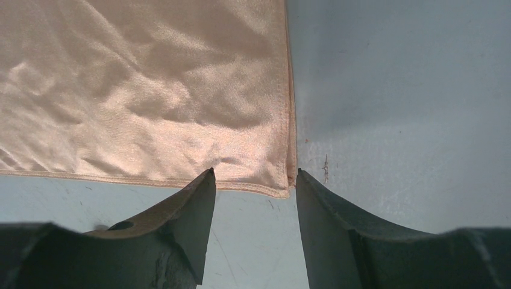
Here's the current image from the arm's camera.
Quick one: fingertip distance to the cloth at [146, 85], in centimetres? Answer: 9.0 centimeters
